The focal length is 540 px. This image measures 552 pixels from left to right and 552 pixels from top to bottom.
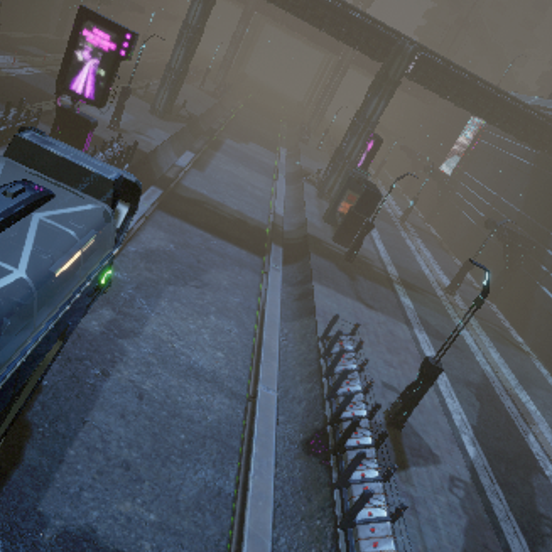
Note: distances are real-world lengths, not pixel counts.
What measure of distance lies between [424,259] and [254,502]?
3059 cm

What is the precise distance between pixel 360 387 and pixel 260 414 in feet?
11.3

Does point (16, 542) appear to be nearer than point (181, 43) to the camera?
Yes

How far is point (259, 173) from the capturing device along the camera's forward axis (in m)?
43.9

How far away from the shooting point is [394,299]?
28.0 m

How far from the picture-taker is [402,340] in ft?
77.4

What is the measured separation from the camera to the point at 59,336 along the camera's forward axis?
31.6 ft

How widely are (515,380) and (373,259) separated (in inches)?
426

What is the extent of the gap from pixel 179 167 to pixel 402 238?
1901 centimetres

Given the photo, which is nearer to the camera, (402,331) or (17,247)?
(17,247)

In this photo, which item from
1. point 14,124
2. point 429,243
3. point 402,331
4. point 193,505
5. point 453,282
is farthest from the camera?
point 429,243

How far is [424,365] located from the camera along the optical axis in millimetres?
16092

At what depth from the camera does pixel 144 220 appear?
2407 centimetres

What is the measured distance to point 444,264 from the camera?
4148cm

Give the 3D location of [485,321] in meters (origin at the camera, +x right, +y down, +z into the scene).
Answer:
(12.53, 2.76, 32.62)

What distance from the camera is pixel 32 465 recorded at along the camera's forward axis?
10.9 meters

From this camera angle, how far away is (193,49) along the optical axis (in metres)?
39.3

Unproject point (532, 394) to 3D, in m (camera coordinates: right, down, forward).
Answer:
(12.00, 5.56, 25.43)

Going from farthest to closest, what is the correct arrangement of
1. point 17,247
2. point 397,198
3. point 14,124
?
point 397,198, point 14,124, point 17,247

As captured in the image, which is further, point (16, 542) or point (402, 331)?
point (402, 331)

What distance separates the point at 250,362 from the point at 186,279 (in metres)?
4.98

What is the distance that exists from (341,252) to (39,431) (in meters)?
21.8

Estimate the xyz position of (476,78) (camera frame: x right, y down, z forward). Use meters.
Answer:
(13.67, -13.45, 37.55)
